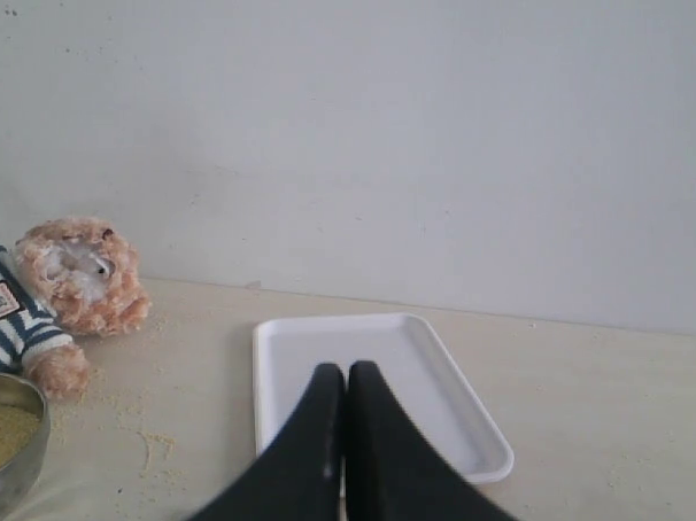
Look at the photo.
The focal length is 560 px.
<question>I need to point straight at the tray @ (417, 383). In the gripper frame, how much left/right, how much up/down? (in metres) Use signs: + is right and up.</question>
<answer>(0.070, -0.238)</answer>
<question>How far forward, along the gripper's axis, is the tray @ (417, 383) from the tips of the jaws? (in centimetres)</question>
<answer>36.5</answer>
